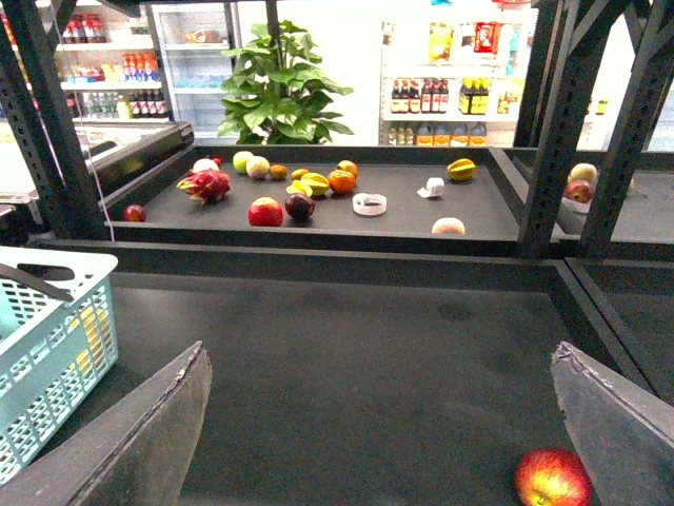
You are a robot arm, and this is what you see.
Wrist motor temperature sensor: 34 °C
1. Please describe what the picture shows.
The picture shows a shop-like setting with dark display surfaces holding assorted fruit, a pale basket at the left, and a leafy plant and stocked shelves of bottles in the background.
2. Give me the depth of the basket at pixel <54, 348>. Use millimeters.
546 mm
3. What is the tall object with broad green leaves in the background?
It is a leafy plant.
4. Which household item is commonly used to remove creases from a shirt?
A clothes iron
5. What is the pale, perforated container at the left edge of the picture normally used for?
It is normally used for holding and carrying goods.
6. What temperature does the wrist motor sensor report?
The wrist motor sensor reports a temperature of 34 °C.
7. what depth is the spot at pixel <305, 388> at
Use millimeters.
665 mm
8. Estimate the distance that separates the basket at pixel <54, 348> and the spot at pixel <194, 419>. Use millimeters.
578 mm
